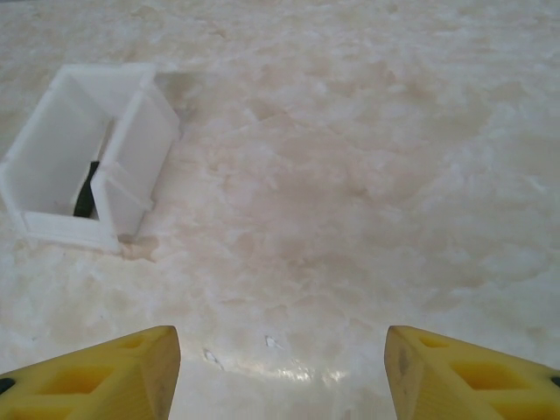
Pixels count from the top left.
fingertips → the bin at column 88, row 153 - 0.394 m
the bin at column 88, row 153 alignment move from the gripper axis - 0.223 m to the left; 0.038 m down
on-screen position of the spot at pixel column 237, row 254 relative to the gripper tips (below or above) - above
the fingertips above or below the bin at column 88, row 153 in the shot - below
